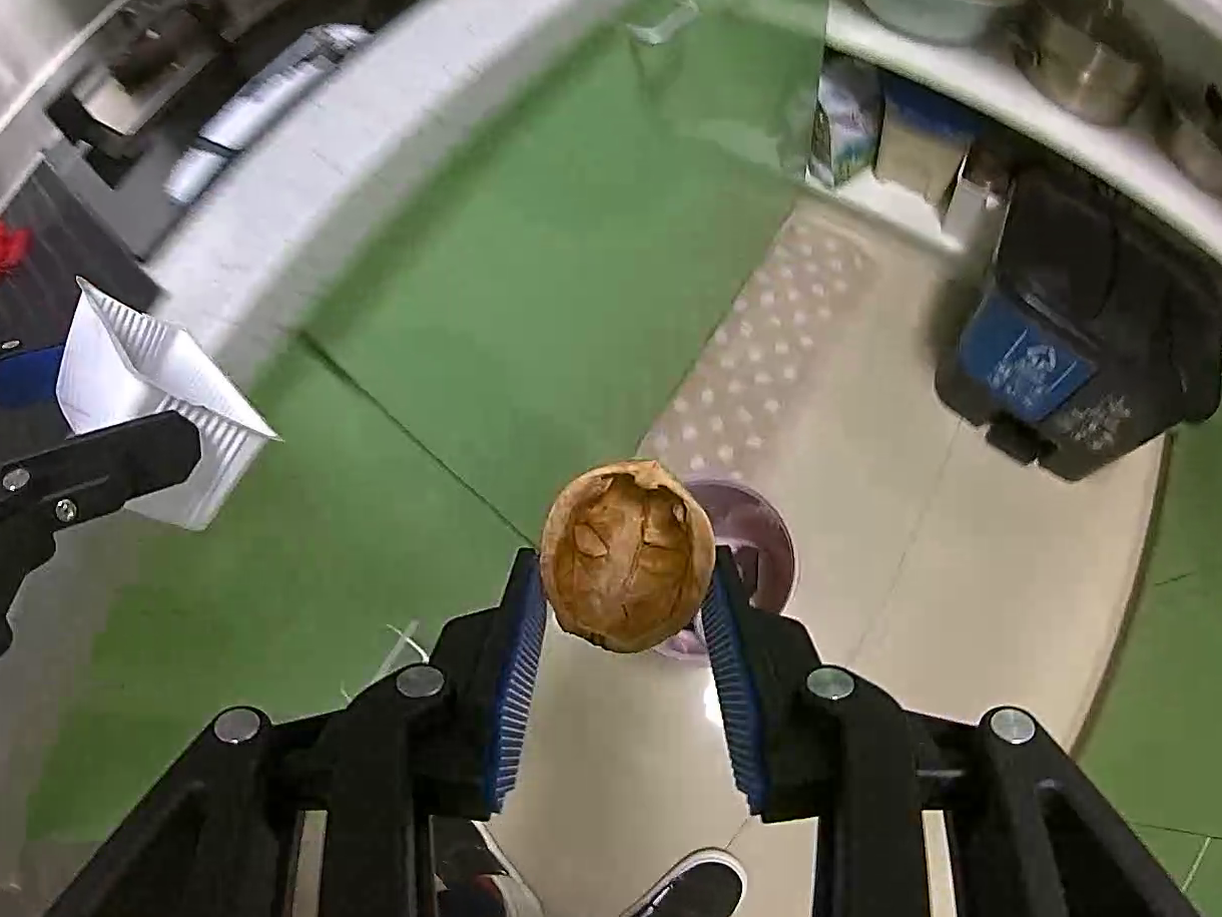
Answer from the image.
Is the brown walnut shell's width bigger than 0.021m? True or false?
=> true
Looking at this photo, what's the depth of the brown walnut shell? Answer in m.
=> around 0.110m
